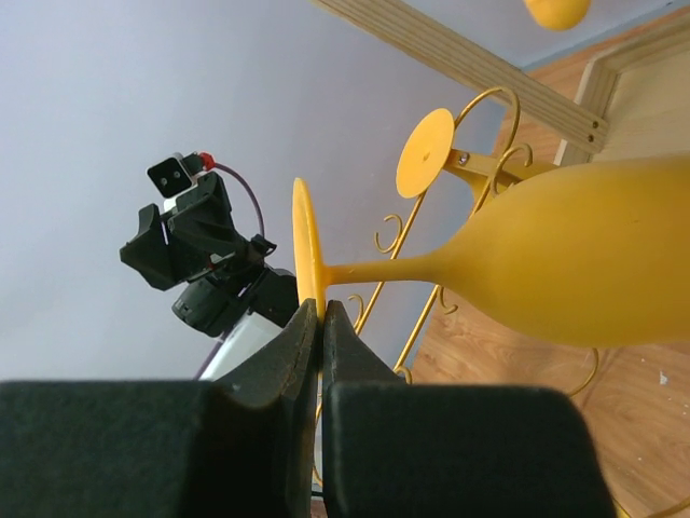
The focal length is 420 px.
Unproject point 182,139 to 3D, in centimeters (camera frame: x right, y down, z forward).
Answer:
(-29.7, -21.7, 78.0)

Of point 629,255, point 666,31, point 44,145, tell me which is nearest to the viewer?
point 629,255

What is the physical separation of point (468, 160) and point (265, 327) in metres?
0.343

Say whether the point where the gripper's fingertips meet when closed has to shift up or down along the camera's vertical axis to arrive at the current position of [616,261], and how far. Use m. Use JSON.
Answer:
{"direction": "up", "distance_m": 0.018}

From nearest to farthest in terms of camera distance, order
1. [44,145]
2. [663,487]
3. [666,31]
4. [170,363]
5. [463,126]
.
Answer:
[663,487], [666,31], [44,145], [170,363], [463,126]

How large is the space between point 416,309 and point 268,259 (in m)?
0.356

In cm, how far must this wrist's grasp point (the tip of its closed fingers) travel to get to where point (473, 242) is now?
6.0

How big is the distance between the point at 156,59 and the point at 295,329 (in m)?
0.805

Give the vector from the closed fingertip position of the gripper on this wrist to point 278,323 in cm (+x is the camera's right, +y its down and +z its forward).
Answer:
(-7.4, 6.6, 38.5)

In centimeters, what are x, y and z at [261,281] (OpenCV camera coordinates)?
(-10.1, 3.2, 53.0)

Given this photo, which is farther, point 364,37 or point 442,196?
point 442,196

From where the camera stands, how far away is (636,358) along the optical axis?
1.538 ft

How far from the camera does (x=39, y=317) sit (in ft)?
2.483

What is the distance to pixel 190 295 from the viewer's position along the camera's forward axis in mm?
510

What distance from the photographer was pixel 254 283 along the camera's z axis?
1.737 ft

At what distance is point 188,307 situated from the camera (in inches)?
19.97

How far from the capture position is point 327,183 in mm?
868

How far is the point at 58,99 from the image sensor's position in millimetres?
716

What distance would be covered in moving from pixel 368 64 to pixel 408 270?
2.653ft

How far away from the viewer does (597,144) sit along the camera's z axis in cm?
60.2

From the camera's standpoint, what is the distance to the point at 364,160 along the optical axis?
2.896 feet

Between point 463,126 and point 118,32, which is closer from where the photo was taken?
point 118,32

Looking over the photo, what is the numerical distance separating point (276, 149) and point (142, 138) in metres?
0.244

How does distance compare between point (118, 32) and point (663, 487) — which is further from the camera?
point (118, 32)

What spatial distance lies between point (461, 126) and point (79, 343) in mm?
898

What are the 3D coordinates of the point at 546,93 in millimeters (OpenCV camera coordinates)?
(277, -221, 565)

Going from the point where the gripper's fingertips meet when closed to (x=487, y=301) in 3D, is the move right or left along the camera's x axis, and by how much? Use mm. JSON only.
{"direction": "right", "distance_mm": 58}
